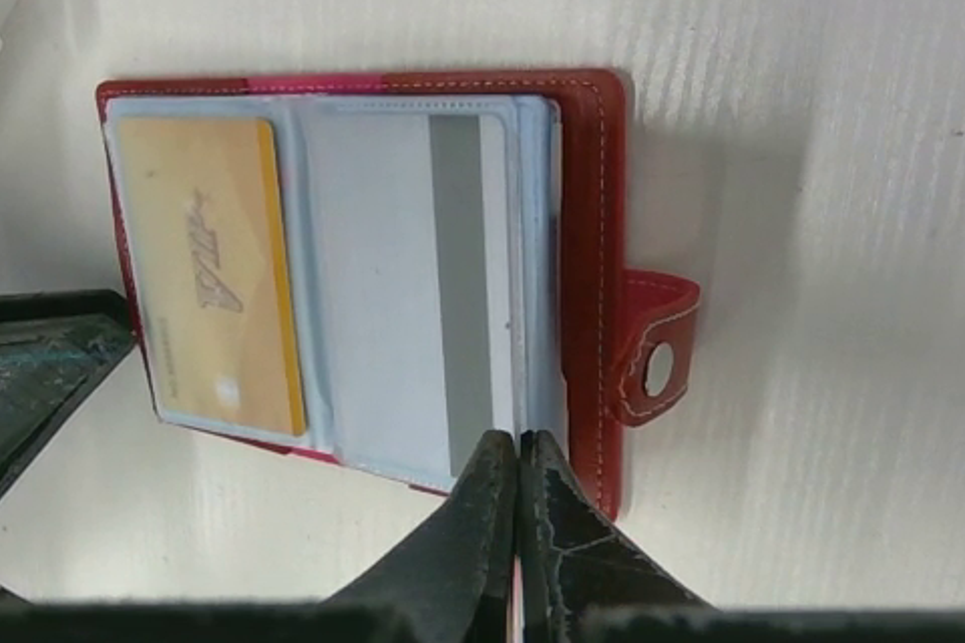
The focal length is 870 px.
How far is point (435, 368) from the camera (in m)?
0.21
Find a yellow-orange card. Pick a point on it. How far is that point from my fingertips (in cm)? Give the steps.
Where the fingertips would meet: at (517, 446), depth ≈ 15.0 cm
Yellow-orange card: at (196, 175), depth ≈ 22.7 cm
Forward = object depth − fingertip depth = 22.7 − 15.0 = 7.7 cm
Right of the fingertips ≈ -8.5 cm
Down from the fingertips ≈ -6.2 cm
Straight-line distance = √(forward² + right² + down²) = √(7.7² + (-8.5)² + (-6.2)²) = 13.0 cm
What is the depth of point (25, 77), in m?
0.26
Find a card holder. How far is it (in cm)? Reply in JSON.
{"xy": [628, 310], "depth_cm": 18.6}
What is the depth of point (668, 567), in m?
0.20
